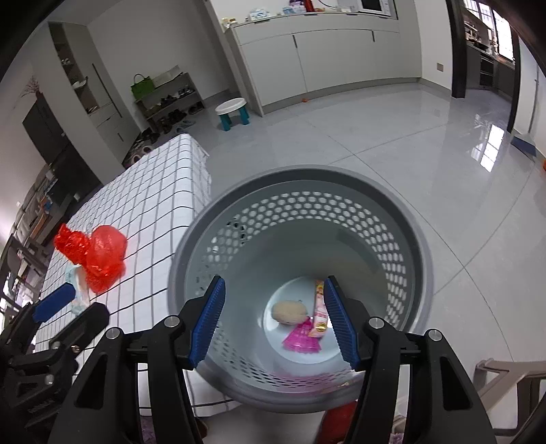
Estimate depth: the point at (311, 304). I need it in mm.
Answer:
395 mm.
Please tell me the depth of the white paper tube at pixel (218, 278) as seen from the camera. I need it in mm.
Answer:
There isn't a white paper tube in this view.
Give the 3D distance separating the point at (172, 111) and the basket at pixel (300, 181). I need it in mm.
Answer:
2937 mm.
